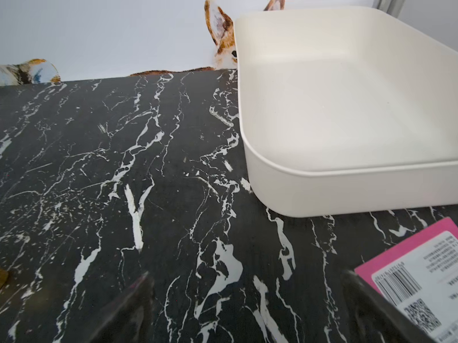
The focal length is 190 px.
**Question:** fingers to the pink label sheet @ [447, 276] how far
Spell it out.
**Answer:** one hundred sixty-six millimetres

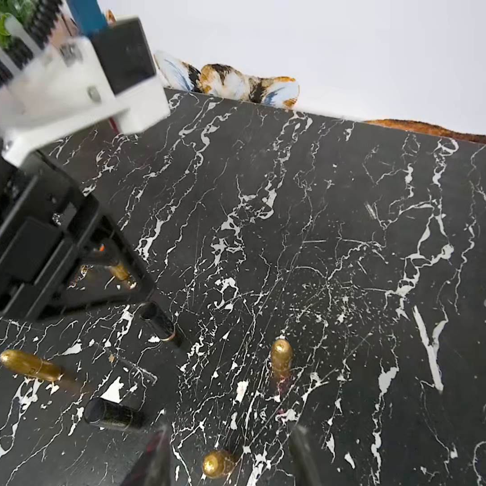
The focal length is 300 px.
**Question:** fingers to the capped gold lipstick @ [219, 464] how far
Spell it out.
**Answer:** one hundred forty-nine millimetres

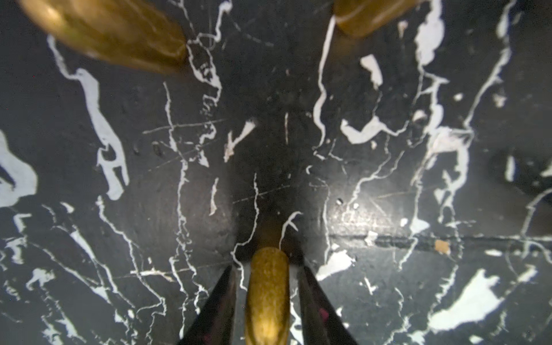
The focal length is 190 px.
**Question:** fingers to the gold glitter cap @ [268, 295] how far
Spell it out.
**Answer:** nineteen millimetres

